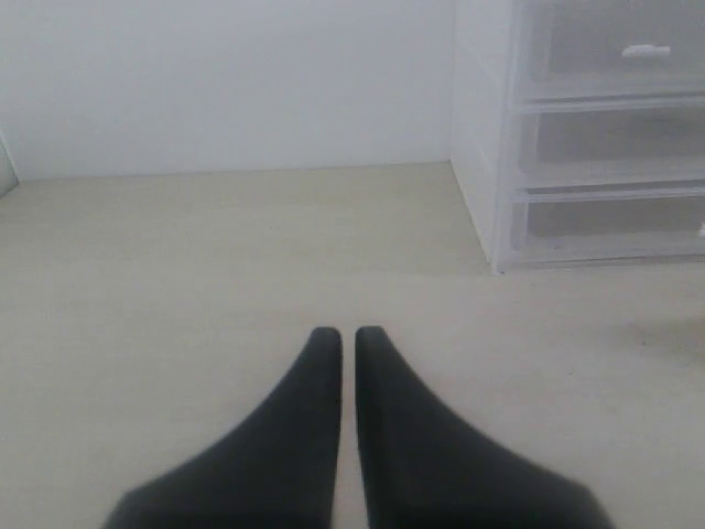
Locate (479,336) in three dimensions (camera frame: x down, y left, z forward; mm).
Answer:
(72, -96, 405)

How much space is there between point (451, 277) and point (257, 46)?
14.27 inches

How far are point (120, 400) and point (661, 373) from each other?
1.194ft

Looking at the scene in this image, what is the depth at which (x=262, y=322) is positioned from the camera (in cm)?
43.7

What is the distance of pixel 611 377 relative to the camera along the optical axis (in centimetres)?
36.3

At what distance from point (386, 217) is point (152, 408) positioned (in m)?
0.305

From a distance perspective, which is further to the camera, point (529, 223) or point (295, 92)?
point (295, 92)

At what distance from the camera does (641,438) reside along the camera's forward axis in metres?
0.321

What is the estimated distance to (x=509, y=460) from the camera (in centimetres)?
6.6

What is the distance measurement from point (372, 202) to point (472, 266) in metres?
0.164

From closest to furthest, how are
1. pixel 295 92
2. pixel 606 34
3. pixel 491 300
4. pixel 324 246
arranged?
1. pixel 606 34
2. pixel 491 300
3. pixel 324 246
4. pixel 295 92

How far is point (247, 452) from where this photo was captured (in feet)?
0.221

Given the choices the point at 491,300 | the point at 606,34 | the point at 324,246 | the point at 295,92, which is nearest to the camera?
the point at 606,34

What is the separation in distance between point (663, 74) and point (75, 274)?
0.524 metres

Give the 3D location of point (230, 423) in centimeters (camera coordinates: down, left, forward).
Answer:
(11.8, 7.7, 35.0)

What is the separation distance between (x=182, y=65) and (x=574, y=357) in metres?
0.533

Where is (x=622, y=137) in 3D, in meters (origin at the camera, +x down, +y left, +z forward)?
(-0.080, -0.212, 0.426)

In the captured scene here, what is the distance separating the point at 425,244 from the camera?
1.721ft

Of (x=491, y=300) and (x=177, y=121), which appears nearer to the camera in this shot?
(x=491, y=300)

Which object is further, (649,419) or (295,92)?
(295,92)

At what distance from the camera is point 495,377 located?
14.53 inches

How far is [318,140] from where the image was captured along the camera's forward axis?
27.24 inches

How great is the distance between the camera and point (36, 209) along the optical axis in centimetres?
64.8
